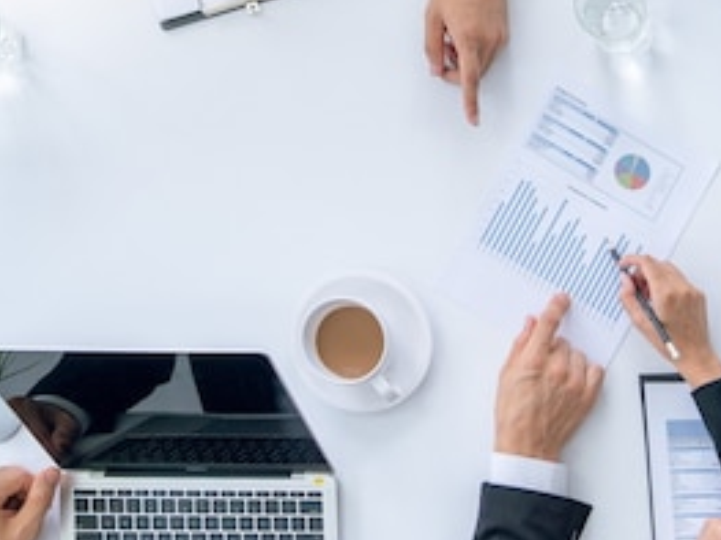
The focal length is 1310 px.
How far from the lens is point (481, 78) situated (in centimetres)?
139

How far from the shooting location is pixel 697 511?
136cm

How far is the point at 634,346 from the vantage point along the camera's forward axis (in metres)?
1.37

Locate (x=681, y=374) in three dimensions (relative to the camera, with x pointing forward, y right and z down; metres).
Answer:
(1.35, 0.33, 0.11)

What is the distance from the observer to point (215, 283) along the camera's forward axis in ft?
4.65

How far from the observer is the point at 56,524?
1437 millimetres

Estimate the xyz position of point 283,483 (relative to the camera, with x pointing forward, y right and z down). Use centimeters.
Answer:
(139, -8, 22)

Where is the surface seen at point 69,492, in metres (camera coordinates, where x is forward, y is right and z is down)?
(1.43, -0.31, 0.23)

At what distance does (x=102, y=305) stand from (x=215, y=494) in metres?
0.23

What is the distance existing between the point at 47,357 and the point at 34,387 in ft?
0.15

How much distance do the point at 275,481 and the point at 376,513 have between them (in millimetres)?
111

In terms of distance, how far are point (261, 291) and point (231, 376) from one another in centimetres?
12

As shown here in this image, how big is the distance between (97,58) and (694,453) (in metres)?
0.77

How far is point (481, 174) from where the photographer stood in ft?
4.56

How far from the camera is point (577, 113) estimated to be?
54.4 inches

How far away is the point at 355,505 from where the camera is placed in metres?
1.39

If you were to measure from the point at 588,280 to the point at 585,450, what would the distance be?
18 centimetres

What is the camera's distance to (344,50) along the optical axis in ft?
4.63
